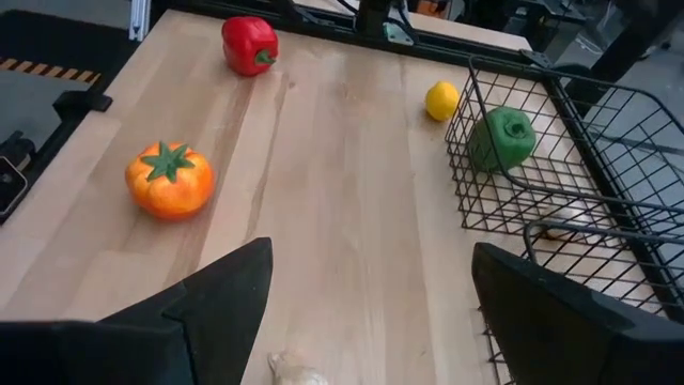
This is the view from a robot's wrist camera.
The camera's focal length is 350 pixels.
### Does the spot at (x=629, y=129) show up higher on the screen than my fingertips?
yes

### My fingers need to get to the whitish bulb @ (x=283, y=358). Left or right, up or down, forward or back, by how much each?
left by 6.3 cm, down by 18.4 cm and forward by 13.6 cm

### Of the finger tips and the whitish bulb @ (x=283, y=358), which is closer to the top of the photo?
the finger tips

